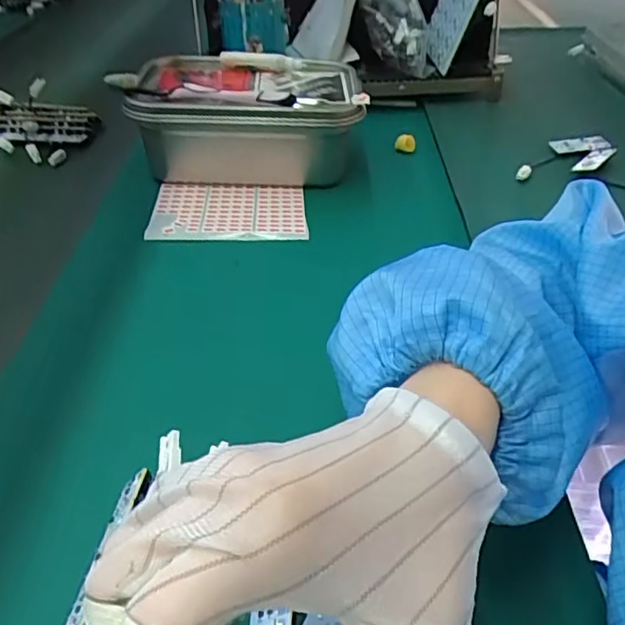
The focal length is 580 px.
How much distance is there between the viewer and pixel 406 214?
0.704 meters

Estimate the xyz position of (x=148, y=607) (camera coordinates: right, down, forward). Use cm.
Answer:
(-4.1, 7.3, 14.4)

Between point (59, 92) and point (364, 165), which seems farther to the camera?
point (59, 92)

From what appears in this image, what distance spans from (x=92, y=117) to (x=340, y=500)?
2.368 feet

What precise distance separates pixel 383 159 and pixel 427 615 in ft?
1.949

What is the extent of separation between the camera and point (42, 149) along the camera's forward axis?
2.315 feet

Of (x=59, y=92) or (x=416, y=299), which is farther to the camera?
(x=59, y=92)

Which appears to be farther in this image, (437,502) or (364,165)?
(364,165)

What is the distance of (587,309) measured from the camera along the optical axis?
0.292 m

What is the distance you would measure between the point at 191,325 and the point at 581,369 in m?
0.399

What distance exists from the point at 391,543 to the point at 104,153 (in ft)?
2.167

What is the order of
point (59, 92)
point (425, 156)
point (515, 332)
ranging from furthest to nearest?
point (59, 92), point (425, 156), point (515, 332)

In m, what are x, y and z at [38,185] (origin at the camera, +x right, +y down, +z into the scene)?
(-0.310, -0.144, 0.661)

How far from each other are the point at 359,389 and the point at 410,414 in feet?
0.206

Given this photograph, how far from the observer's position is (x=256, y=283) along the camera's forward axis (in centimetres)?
57.6

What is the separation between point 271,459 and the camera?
0.173m

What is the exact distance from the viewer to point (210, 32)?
0.817 m

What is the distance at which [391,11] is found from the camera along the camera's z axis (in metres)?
0.845

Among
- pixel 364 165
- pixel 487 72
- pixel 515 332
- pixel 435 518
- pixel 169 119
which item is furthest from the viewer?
pixel 487 72

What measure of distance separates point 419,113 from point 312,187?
0.872 feet

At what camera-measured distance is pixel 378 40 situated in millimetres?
815

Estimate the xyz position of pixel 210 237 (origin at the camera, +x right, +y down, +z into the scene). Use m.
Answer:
(-0.097, -0.071, 0.552)

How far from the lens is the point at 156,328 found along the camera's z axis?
1.915ft
